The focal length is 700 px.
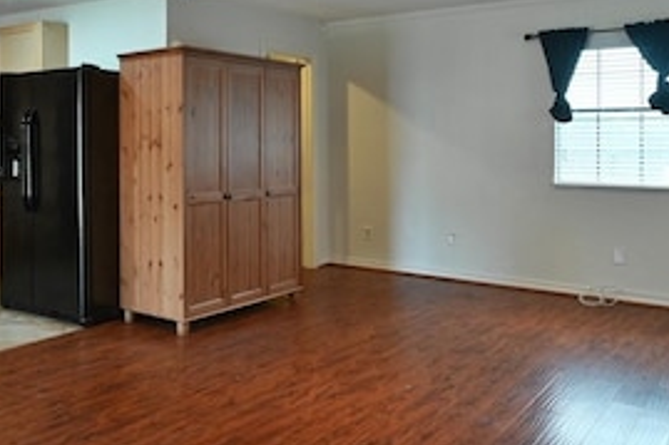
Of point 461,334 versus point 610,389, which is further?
point 461,334

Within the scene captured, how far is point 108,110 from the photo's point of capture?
16.1 ft

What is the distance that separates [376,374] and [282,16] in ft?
12.4

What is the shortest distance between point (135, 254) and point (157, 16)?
1.88 m

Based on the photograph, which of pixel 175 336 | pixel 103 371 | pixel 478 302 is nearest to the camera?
pixel 103 371

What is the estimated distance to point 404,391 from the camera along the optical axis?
4059 mm

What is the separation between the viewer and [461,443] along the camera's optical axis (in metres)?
3.45

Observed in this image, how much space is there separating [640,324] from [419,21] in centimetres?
322

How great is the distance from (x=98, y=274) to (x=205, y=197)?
3.17 ft

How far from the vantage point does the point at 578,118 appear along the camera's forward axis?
21.6 feet

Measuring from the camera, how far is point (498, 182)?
695cm

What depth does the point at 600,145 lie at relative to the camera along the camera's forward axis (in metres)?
6.54

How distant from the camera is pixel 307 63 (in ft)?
23.2

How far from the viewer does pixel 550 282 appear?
6.83 metres

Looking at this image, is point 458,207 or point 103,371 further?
point 458,207

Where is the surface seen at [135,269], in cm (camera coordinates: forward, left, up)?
(501, 147, -35)

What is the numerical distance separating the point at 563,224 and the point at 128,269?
3792mm

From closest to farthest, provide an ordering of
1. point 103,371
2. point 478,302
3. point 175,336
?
point 103,371 → point 175,336 → point 478,302

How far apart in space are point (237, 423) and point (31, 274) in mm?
2448

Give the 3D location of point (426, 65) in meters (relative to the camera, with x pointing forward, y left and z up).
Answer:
(7.10, -0.81, 1.53)

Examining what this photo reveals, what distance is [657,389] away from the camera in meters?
4.45

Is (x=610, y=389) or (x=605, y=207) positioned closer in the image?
(x=610, y=389)

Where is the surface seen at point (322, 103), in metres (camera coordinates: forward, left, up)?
(7.41, 0.18, 1.25)
